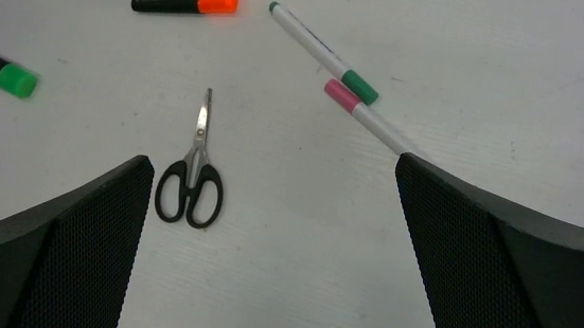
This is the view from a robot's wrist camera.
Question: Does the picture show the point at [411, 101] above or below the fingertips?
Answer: Above

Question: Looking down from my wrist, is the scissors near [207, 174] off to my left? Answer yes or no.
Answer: Yes

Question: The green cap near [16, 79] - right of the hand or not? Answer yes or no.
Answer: No

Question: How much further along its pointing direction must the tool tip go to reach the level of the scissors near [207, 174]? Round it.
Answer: ~9 cm

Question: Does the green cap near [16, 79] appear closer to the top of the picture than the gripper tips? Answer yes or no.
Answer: Yes

